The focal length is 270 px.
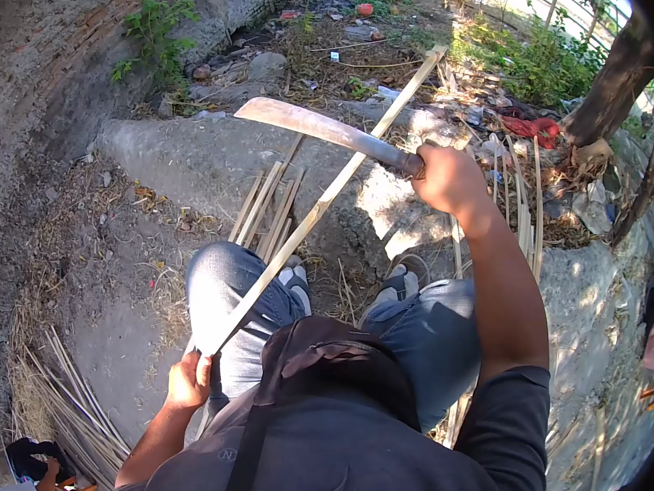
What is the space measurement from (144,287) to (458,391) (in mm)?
980

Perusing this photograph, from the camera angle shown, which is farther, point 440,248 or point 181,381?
point 440,248

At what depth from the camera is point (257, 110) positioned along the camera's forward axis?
359 mm

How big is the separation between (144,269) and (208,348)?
642 millimetres

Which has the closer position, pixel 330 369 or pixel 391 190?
pixel 330 369

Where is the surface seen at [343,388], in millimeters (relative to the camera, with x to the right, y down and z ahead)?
(29, 208, 350)

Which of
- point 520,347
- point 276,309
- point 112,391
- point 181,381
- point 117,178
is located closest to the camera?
point 520,347

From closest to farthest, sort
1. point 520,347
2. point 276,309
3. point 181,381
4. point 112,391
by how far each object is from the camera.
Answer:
point 520,347 < point 181,381 < point 276,309 < point 112,391

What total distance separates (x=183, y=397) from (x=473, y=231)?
0.493m

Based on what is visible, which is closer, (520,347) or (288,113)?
(520,347)

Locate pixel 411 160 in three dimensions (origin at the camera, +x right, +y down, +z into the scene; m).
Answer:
(0.126, -0.123, 0.367)

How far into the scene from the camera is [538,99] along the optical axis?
1173 mm

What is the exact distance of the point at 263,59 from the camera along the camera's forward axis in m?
1.453

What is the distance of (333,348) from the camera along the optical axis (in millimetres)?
296

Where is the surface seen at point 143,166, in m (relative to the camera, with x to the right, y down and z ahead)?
(-0.749, -0.332, 0.886)

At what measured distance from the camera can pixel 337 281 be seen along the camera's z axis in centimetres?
81.4

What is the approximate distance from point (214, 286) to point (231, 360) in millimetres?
126

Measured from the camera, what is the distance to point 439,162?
0.336m

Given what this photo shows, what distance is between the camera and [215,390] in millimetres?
392

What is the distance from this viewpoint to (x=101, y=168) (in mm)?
893

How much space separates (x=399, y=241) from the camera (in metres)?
0.754

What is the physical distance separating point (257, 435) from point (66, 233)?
1.261 metres

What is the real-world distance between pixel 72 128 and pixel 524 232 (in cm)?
201.3
